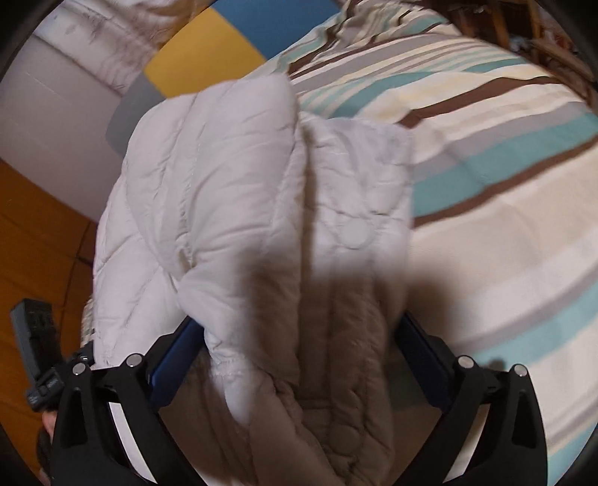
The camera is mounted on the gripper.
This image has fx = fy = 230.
Q1. Estimate the distance that separates the point at <396, 221> and the round snap button @ <355, 232>.
A: 12 millimeters B: 24 millimeters
A1. B

Q2. Give me the range from the camera to the point at <396, 221>.
A: 185 millimeters B: 308 millimeters C: 111 millimeters
A2. C

Q3. Find which of the point at <169, 357> and the round snap button @ <355, 232> lies farther from the camera.
A: the point at <169, 357> B: the round snap button @ <355, 232>
A3. B

Q4. Determine whether the point at <473, 257> is located at a distance greater than 50 millimeters from the camera.
A: Yes B: No
A4. A

Q5. Between the point at <433, 315> and the point at <150, 105>, which is at greater depth?
A: the point at <433, 315> B: the point at <150, 105>
A5. B

